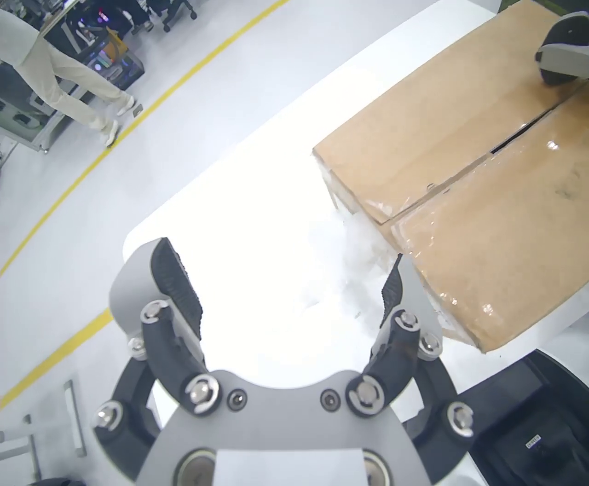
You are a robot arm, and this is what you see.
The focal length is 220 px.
depth of pixel (388, 63) - 0.417 metres
camera depth of pixel (308, 179) - 0.422 metres
pixel (223, 45) to pixel (388, 63) dist - 1.844 metres
real distance pixel (214, 17) to pixel (284, 354) - 2.715 metres
pixel (223, 45) behind pixel (520, 278) (depth) - 1.482 metres
farthest of pixel (95, 234) and pixel (284, 354) - Pixel (95, 234)
pixel (214, 17) range from camera - 1.808 metres
